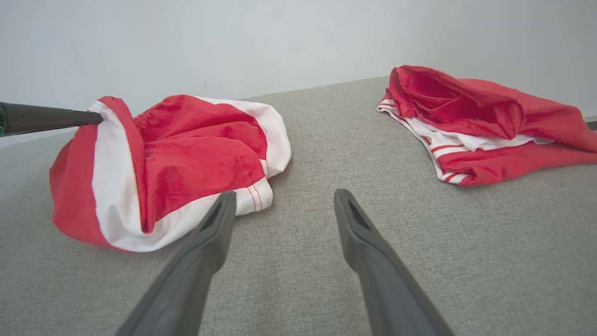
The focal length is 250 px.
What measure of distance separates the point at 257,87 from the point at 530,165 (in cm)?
56.3

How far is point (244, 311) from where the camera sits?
15.8 centimetres

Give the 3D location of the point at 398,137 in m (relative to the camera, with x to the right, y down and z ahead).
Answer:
(0.110, -0.034, 0.276)

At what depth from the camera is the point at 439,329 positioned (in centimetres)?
5.4

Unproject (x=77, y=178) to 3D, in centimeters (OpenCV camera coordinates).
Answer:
(-17.8, 0.9, 18.9)

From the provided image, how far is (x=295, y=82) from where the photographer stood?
2.104 ft

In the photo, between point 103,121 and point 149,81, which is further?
point 149,81

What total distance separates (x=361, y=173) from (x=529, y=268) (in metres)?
0.136

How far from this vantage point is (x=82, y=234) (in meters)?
0.171

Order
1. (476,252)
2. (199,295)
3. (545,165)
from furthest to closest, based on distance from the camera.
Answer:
(545,165), (476,252), (199,295)

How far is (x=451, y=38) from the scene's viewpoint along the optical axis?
2.034ft

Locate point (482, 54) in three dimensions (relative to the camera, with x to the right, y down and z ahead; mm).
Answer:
(489, -301, 652)

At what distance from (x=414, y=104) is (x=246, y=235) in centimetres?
23.8

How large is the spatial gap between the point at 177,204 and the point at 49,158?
12.18 inches

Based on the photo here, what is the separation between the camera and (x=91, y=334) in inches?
6.10

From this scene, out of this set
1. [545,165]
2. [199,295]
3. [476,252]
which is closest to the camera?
[199,295]

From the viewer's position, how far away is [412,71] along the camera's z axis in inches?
11.69

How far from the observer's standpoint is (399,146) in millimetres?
263

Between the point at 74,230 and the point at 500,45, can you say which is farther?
the point at 500,45

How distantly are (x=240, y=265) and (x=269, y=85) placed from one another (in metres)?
0.540

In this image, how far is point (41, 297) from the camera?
0.175 meters

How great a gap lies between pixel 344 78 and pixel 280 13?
0.219 m

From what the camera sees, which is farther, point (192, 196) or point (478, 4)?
point (478, 4)
